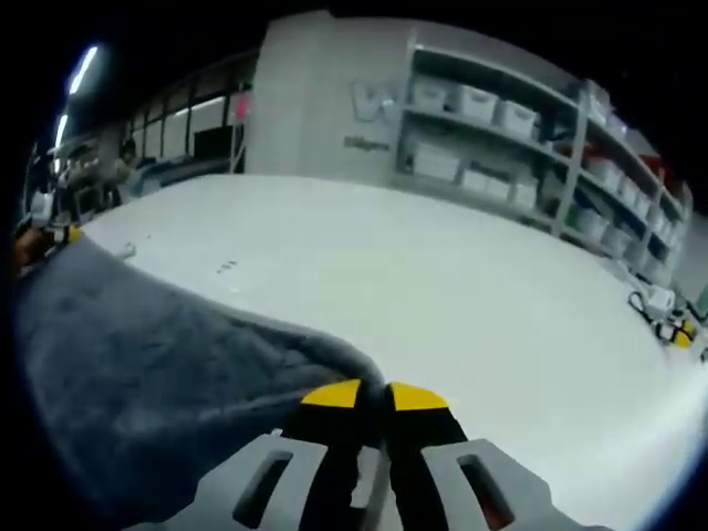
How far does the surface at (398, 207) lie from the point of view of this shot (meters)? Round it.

0.49 m.

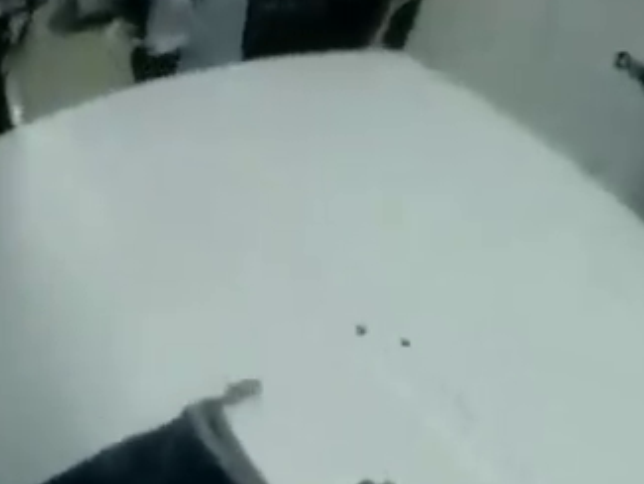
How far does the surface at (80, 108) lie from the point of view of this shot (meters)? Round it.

0.48 m.

